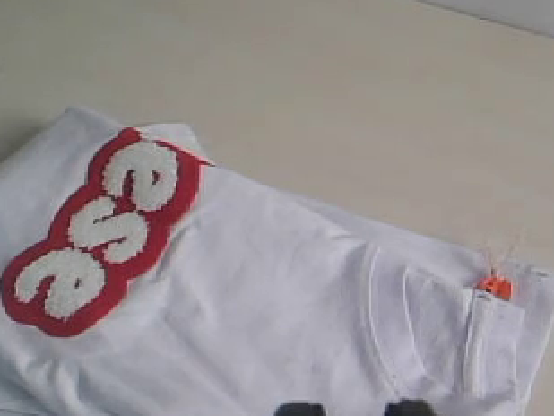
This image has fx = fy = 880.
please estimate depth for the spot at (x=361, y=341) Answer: roughly 17.1 inches
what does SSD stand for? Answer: Solid-state drive
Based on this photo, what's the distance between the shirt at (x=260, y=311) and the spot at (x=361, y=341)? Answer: roughly 2.1 inches
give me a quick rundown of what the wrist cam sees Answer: A white garment is lying on a plain light-coloured surface. It has a fuzzy letter patch with a red border on the left and a small orange item near the right end. Two dark tips show at the bottom edge of the frame.
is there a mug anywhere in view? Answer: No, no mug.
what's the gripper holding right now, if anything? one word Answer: Nothing
